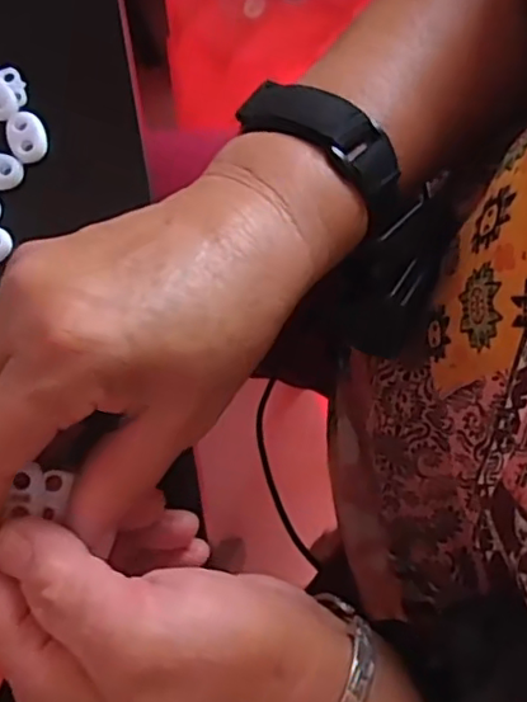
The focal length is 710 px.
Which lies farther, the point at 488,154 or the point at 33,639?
the point at 488,154

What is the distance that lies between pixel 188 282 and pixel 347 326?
8.7cm

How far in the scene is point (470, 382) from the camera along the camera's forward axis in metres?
0.247

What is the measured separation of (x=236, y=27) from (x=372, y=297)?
42.8 centimetres

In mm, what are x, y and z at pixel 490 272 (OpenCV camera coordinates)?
(73, -25, 225)

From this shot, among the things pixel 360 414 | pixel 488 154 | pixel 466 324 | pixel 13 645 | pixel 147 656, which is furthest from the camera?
pixel 360 414

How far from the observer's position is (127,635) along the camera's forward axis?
0.632 feet

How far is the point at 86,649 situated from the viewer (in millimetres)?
200

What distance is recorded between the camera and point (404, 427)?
29.2 cm

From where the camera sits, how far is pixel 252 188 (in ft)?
0.776

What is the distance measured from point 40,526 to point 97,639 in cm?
3.9

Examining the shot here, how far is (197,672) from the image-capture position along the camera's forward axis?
19.6 cm

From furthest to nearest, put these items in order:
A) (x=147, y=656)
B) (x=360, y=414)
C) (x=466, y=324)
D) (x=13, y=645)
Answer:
(x=360, y=414) > (x=466, y=324) > (x=13, y=645) > (x=147, y=656)

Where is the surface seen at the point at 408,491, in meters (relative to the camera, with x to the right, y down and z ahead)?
(0.060, 0.058, 0.298)

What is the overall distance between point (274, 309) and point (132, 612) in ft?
0.316

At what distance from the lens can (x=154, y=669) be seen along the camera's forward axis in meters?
0.193

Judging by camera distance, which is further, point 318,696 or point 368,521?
point 368,521

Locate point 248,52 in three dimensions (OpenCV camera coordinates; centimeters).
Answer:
(-1.3, -26.4, 61.1)

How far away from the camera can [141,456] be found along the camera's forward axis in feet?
0.731

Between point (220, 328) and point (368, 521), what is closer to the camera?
point (220, 328)

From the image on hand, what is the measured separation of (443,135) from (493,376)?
0.102 meters

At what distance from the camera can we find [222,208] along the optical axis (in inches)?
9.00

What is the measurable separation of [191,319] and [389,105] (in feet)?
0.395
